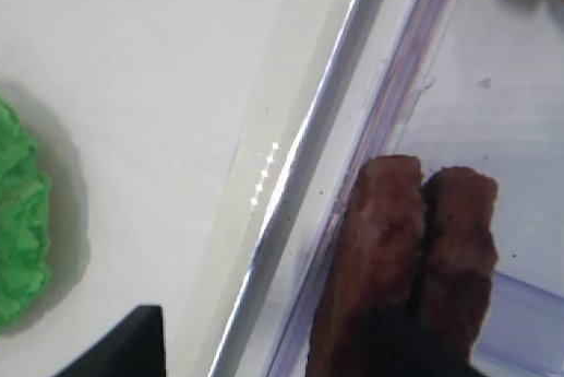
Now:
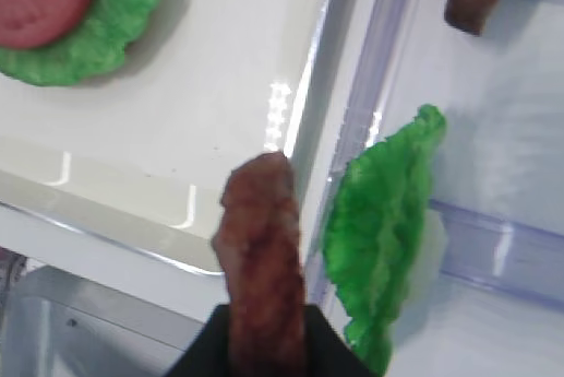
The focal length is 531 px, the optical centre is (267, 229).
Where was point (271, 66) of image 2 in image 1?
hidden
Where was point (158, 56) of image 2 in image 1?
[36, 322]
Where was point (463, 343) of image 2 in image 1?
out of view
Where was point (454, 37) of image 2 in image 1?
hidden
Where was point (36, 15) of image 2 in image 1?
out of view
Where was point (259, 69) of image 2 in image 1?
hidden
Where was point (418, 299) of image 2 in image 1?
out of view
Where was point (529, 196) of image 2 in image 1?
out of view
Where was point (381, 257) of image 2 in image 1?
out of view
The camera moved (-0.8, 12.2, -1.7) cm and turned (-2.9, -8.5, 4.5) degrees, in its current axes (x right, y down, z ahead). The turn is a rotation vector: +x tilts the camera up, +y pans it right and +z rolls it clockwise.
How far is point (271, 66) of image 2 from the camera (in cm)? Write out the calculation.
Same point in image 1: hidden, so can't triangulate
Depth by eye ≈ 25.7 cm
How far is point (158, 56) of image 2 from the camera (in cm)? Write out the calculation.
Same point in image 1: (36, 322)
Lens distortion: small
Without the rotation = (36, 322) rotated by (2.9, 8.5, -4.5) degrees = (132, 304)
Disparity in y = 304 - 56 = 248 px
Pixels from centre = 304 - 229 = 75 px
Depth = (focal length * move down - pixels from centre * move ahead) / disparity = (531 * 12.2 - 75 * (-1.7)) / 248 = (6478.2 - (-127.5)) / 248 = 6605.7 / 248 = 26.6 cm
